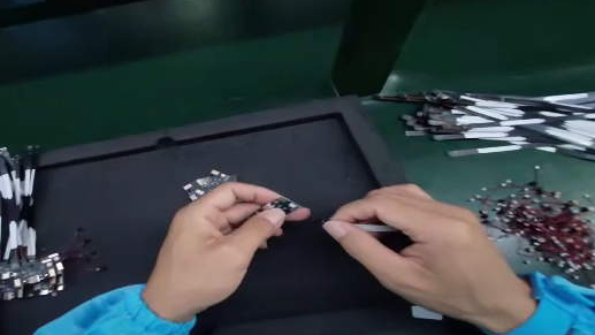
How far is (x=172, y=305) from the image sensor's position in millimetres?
222

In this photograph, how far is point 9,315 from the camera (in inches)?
11.21

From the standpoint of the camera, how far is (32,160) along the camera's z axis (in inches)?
13.56

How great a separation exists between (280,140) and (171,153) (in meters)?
0.118

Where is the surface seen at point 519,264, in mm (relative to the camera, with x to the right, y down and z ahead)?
(177, 107, 365)

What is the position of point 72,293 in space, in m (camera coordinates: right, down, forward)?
(-0.203, 0.155, 0.298)

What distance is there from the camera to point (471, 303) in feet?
0.819

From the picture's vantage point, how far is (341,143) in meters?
0.394

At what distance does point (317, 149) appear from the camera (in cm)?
38.9

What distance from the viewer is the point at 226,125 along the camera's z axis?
1.228 ft

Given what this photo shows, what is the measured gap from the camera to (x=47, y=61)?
0.641 meters

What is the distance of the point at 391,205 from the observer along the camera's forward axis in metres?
0.256

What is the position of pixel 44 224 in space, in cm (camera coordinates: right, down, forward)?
(-25.9, 8.1, 32.8)

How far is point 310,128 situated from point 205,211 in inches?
7.48
